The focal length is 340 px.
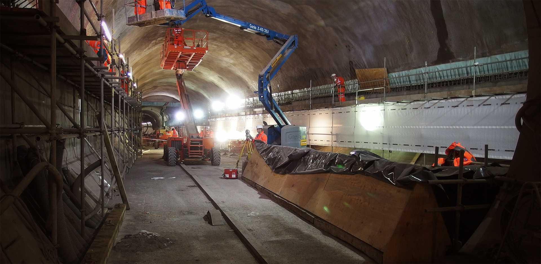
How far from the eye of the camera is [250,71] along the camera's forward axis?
75.1ft

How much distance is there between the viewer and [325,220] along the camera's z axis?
6.00m

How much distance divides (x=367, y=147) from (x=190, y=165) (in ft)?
26.9

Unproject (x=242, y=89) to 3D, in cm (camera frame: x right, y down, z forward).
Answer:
(-219, -330, 2652)

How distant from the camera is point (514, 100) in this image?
9164 millimetres

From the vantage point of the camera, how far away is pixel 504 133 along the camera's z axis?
9.27m

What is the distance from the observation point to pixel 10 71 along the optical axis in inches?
187

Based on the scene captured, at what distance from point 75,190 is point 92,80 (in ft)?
11.3

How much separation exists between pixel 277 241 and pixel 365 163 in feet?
6.32

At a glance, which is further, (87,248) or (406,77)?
(406,77)

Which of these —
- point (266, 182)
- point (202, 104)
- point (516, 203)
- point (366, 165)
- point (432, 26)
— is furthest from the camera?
point (202, 104)

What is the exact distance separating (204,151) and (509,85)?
41.6 feet

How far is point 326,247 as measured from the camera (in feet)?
17.0

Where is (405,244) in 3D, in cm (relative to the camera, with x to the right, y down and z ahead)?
(180, 150, 457)

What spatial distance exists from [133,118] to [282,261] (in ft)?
72.4

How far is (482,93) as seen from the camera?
33.2 ft

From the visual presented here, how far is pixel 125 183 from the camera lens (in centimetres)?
1056

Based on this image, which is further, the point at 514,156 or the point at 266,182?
the point at 266,182

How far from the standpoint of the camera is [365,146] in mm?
13711

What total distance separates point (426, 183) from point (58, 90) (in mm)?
7266

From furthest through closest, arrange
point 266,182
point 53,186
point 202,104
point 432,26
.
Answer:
point 202,104
point 432,26
point 266,182
point 53,186

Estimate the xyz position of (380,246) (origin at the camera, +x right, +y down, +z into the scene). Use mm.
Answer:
(1465, 1529, 4574)

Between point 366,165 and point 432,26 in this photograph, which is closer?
point 366,165
